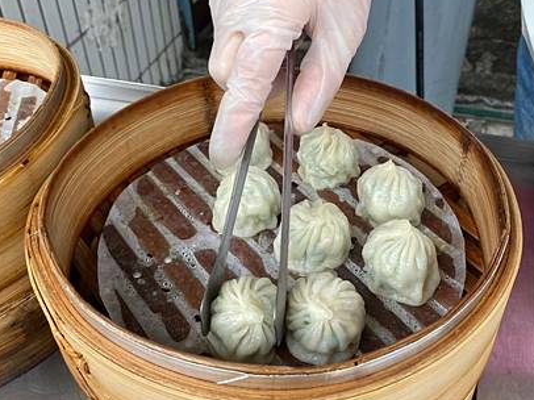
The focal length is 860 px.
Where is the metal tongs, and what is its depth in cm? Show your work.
Position in the image: (234, 208)
Endpoints: (205, 334), (295, 42)
Size in pixels = √((295 − 205)² + (334 − 42)²) = 306 px
Actual size ≈ 19.8 cm
Depth = focal length × actual size / size in pixels = 860 × 19.8 / 306 = 55.6 cm
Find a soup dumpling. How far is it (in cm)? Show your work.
Position in the image: (324, 319)
Endpoints: (321, 363), (328, 271)
Size in pixels = √((328 − 321)² + (363 − 271)²) = 92 px
Actual size ≈ 6.0 cm
Depth = focal length × actual size / size in pixels = 860 × 6.0 / 92 = 56.1 cm
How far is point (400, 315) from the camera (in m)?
0.58
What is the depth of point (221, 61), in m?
0.55
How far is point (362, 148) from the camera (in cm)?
68.9
